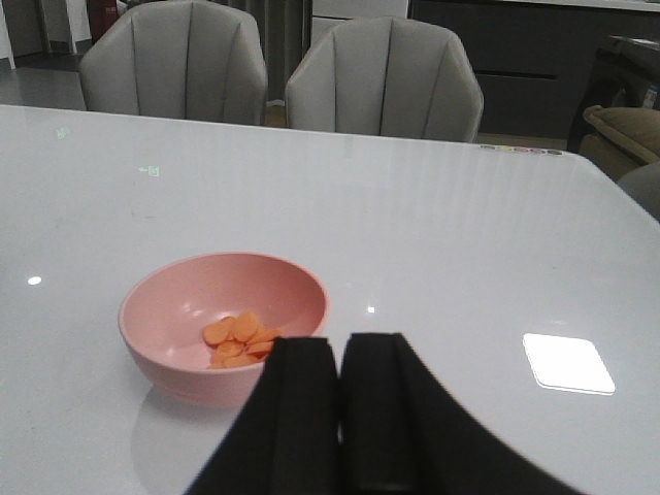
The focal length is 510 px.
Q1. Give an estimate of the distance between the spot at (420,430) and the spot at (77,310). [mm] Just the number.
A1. 393

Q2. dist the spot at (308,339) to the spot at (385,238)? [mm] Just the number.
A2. 449

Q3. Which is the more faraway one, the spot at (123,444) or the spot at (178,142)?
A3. spot at (178,142)

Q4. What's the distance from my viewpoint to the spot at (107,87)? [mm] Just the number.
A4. 1284

